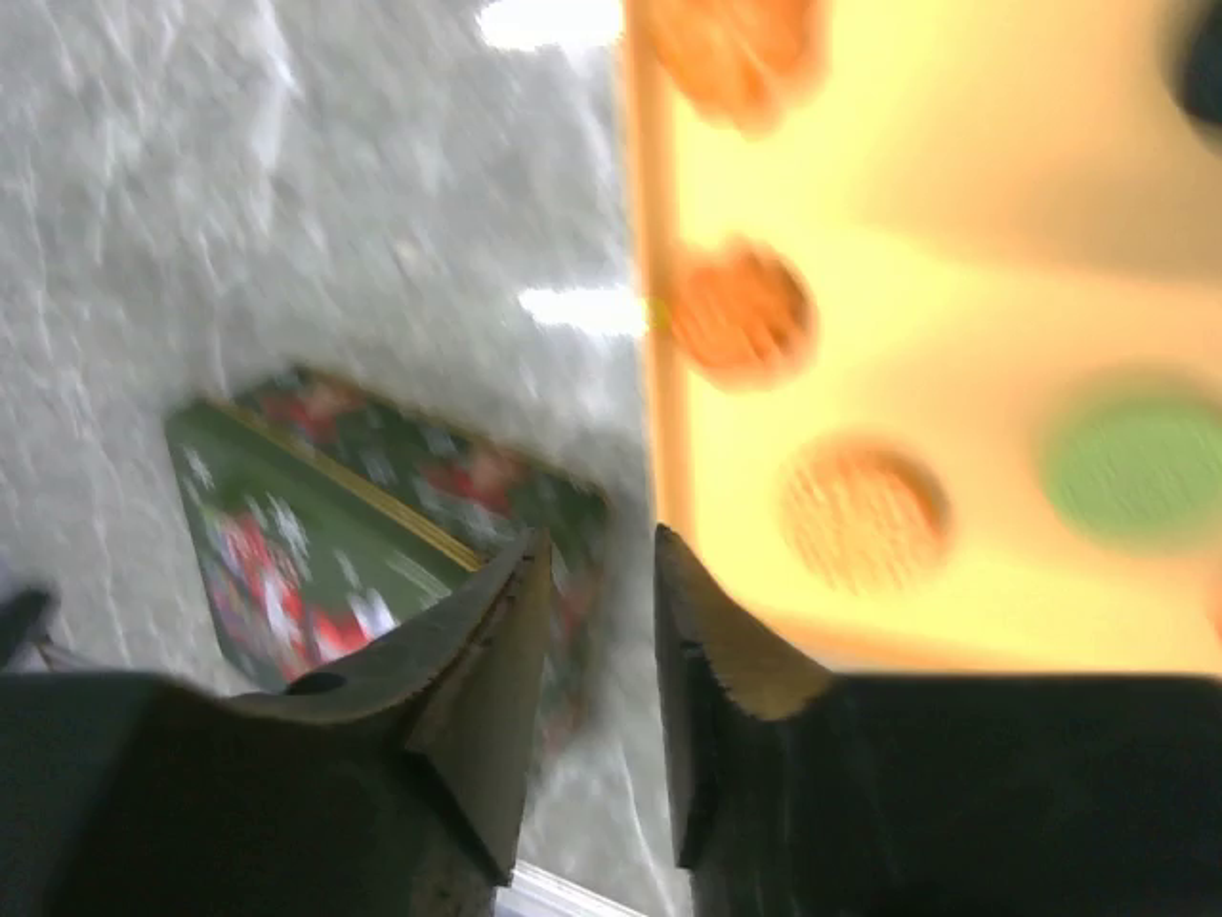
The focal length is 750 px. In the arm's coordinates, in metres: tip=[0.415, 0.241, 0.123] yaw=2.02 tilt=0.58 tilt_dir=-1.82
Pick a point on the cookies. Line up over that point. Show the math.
Cookies: at (863, 512)
Where the gripper would land: (759, 370)
Offset right in the image ≈ 0.036 m
Offset up in the image ≈ -0.046 m
Image right, in the arm's axes = (cos(yaw), sin(yaw)) = (cos(2.02), sin(2.02)) = (-0.434, 0.901)
Image up, in the arm's axes = (-sin(yaw), cos(yaw)) = (-0.901, -0.434)
Move = offset right × image right + offset up × image up = 0.036 × (-0.434, 0.901) + (-0.046) × (-0.901, -0.434) = (0.026, 0.052) m
Target = tip + move = (0.415, 0.241) + (0.026, 0.052) = (0.441, 0.293) m
Length of the move = √(0.026² + 0.052²) = 0.058 m
Lined up before the move (within 0.02 m)? 0.058 ≥ 0.02, so no
